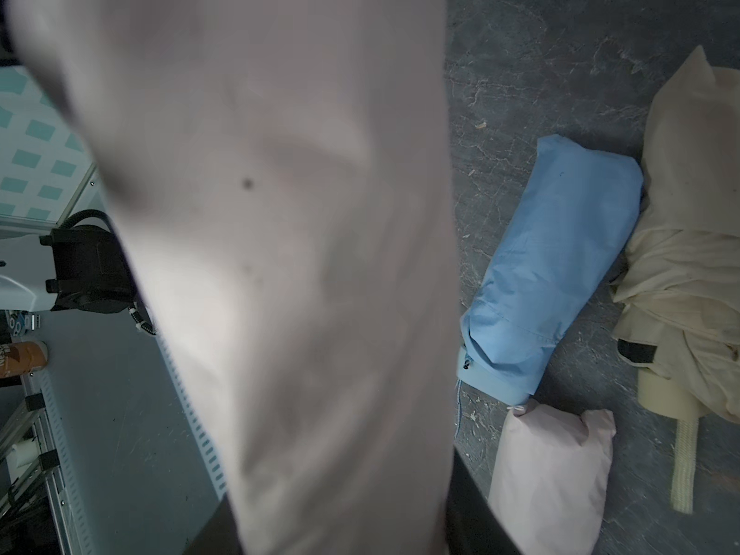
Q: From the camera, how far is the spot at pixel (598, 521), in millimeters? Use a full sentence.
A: In camera coordinates, the spot at pixel (598, 521) has a depth of 227 millimeters.
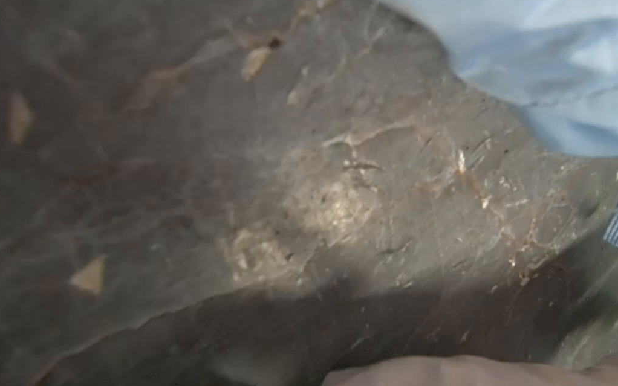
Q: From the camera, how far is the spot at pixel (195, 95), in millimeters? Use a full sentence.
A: In camera coordinates, the spot at pixel (195, 95) has a depth of 68 millimeters.
